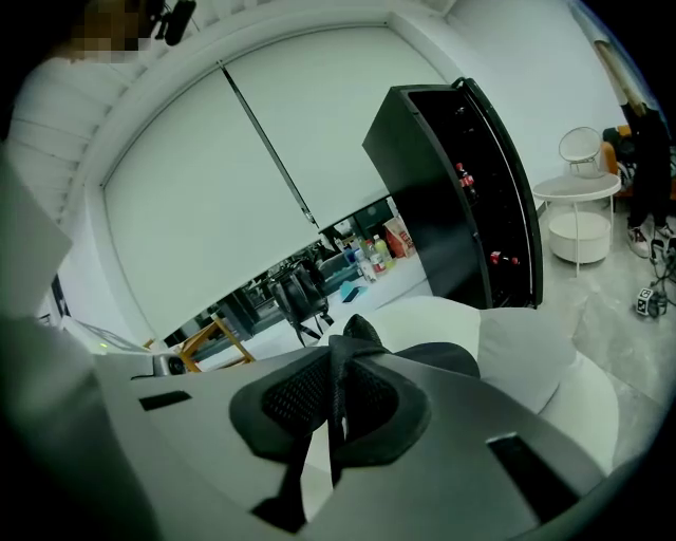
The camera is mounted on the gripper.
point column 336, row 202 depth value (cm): 88.0
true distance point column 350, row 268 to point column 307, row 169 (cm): 76.3
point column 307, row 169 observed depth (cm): 83.0
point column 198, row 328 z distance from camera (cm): 141.8
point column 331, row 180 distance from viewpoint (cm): 85.4
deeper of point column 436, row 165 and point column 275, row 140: point column 275, row 140
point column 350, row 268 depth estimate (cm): 125.2
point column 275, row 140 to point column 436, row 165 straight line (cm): 90.3
